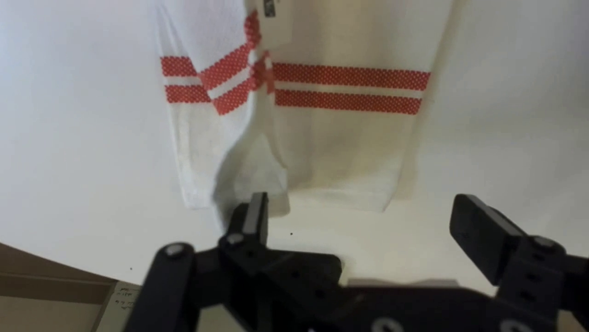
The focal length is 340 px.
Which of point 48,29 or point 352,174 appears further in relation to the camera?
point 352,174

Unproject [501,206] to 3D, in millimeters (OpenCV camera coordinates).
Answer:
(148, 29, 243)

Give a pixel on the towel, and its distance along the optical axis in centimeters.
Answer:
(341, 147), 21.1 centimeters

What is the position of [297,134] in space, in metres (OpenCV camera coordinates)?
(0.001, -0.019, 0.204)

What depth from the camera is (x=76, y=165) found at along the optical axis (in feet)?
0.704

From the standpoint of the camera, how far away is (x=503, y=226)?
0.129 meters

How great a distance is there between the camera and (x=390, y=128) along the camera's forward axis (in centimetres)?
20.3

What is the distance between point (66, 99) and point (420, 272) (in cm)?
28.2

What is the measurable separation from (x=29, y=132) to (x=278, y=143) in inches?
5.79

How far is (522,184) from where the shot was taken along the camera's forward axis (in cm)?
23.1

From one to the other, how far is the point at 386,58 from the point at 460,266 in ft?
0.645

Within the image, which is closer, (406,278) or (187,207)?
(187,207)

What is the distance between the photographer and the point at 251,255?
107 mm

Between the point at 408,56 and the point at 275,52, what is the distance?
70mm

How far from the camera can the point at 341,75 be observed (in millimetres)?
183

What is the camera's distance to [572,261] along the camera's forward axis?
0.116 m

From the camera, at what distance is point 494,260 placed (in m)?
0.129

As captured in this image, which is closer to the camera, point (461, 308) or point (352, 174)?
point (461, 308)
